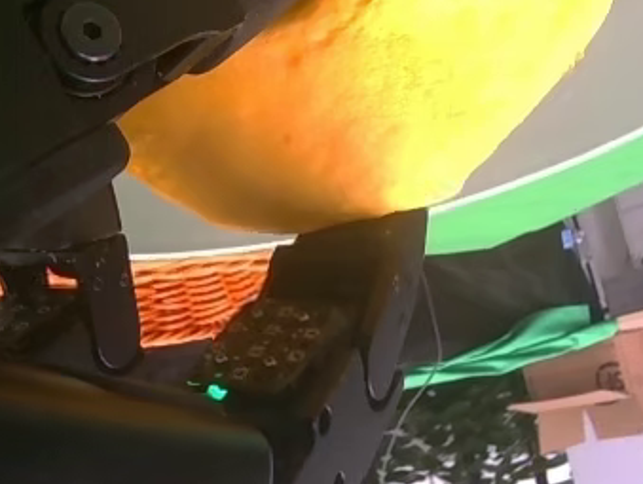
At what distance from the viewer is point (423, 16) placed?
10.8cm

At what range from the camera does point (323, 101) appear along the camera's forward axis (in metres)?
0.110

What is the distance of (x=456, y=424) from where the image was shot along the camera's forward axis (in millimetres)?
4116

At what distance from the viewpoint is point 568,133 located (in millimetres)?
216

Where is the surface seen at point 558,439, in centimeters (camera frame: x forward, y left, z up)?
(234.1, -73.8, -61.6)

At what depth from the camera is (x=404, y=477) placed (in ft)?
13.582

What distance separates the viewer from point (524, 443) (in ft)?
13.677

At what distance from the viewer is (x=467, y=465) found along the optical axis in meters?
4.156

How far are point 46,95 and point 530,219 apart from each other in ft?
2.238

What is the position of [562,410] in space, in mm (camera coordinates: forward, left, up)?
(2316, -741, -522)

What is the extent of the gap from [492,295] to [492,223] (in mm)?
467

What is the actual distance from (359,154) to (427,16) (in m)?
0.022

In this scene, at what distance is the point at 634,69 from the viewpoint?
19.5 centimetres

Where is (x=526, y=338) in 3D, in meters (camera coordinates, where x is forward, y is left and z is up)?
(1.151, -0.313, -0.149)

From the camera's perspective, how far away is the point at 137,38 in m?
0.077
